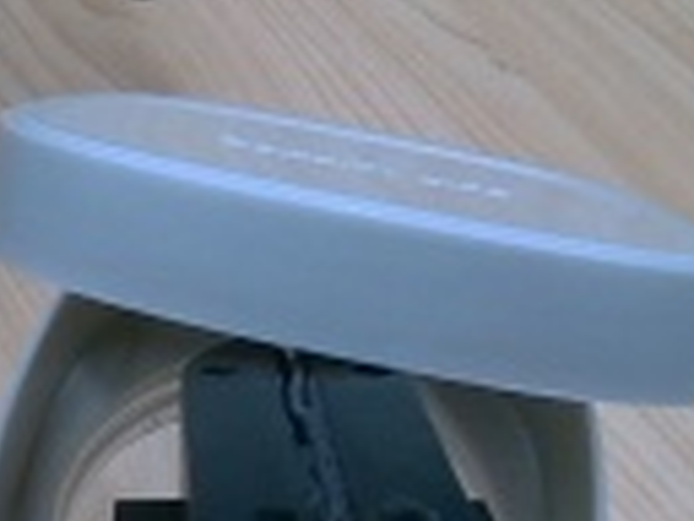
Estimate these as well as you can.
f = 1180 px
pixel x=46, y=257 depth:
10 centimeters
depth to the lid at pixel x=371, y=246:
9 centimeters
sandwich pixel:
not visible
